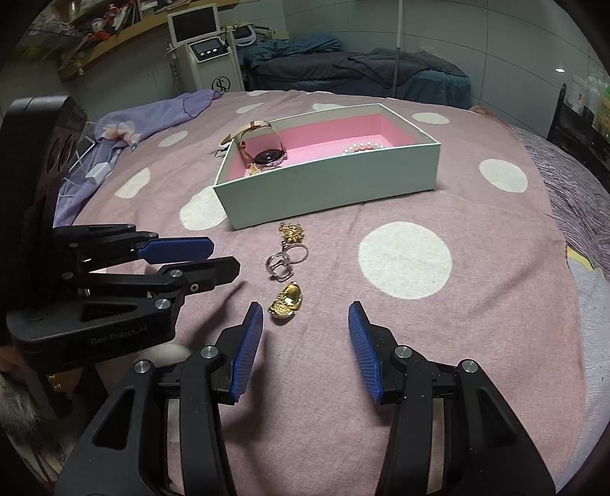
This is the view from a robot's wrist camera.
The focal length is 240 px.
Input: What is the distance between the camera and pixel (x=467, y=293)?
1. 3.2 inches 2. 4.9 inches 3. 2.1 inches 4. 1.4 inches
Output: 2.
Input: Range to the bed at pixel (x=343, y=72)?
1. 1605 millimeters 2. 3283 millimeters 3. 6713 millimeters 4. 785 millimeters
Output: 4.
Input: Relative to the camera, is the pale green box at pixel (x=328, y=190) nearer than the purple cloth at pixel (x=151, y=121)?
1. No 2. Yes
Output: 2.
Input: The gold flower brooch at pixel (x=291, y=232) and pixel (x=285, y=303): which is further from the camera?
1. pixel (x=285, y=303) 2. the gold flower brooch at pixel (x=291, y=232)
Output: 2.
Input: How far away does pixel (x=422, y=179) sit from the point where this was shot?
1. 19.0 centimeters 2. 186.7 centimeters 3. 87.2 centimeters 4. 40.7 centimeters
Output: 1.
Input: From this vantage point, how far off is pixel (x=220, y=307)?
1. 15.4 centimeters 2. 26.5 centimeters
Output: 1.
